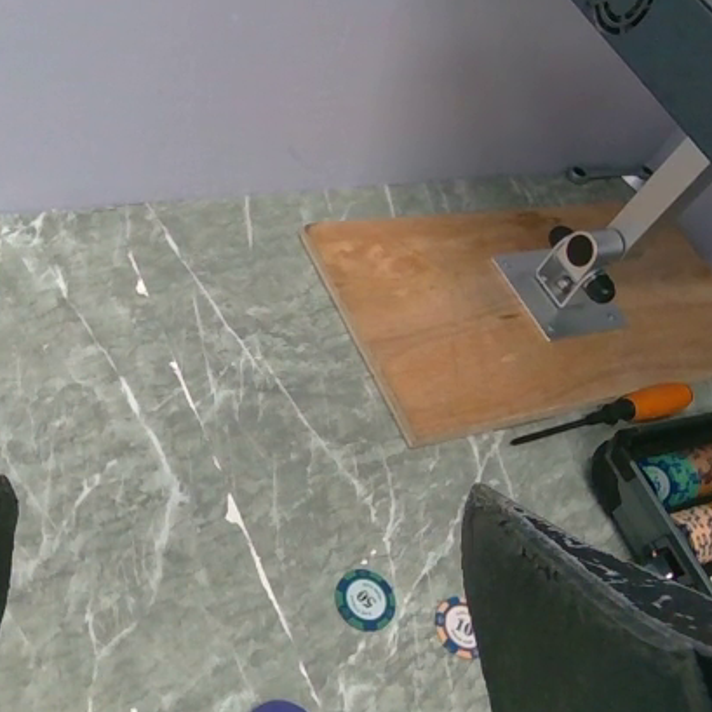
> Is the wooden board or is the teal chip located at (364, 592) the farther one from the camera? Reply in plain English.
Between the wooden board and the teal chip located at (364, 592), the object deeper in the scene is the wooden board.
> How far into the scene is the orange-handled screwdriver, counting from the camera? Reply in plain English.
Measured from the camera, the orange-handled screwdriver is 0.627 m away.
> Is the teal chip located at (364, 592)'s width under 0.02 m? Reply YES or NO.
NO
